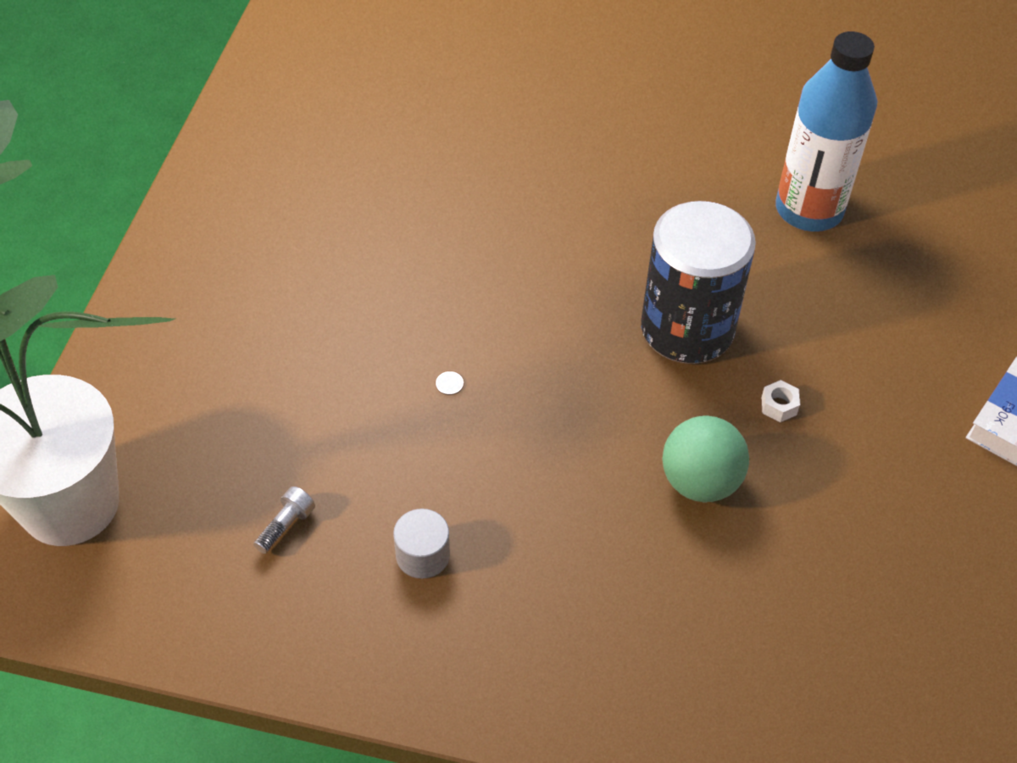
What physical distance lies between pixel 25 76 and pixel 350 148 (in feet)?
5.448

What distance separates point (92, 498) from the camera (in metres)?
0.933

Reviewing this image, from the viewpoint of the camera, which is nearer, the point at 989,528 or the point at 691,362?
the point at 989,528

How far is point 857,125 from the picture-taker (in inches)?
41.89

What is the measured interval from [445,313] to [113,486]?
29.3 centimetres

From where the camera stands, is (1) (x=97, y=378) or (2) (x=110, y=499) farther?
(1) (x=97, y=378)

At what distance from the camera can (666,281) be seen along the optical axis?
100.9 centimetres

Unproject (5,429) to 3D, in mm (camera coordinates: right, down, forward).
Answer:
(-334, 32, 922)

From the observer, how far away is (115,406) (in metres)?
1.042

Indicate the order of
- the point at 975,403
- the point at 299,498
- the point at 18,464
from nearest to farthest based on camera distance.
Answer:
the point at 18,464
the point at 299,498
the point at 975,403

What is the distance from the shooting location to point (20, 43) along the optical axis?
2681 millimetres

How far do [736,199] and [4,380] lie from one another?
1439 mm

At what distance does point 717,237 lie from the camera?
3.291 feet

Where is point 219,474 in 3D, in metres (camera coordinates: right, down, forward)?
(-0.210, 0.067, 1.008)

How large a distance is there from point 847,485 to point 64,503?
54.7 centimetres

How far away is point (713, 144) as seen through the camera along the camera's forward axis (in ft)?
3.992

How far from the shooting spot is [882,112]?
124.4 centimetres

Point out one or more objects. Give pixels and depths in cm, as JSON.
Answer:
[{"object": "bolt", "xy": [290, 511], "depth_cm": 97.0}, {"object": "bottle", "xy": [829, 137], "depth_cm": 107.3}]
